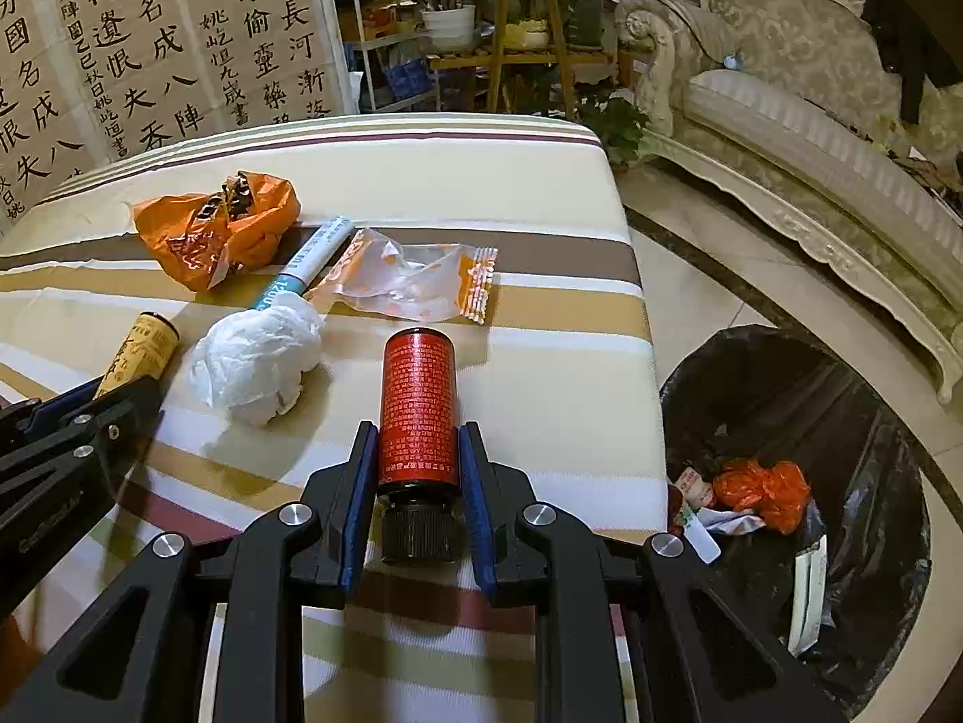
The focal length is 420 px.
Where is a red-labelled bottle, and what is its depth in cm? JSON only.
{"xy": [416, 483], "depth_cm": 10.2}
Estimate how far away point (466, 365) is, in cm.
15.3
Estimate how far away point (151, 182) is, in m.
0.33
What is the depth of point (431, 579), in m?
0.10
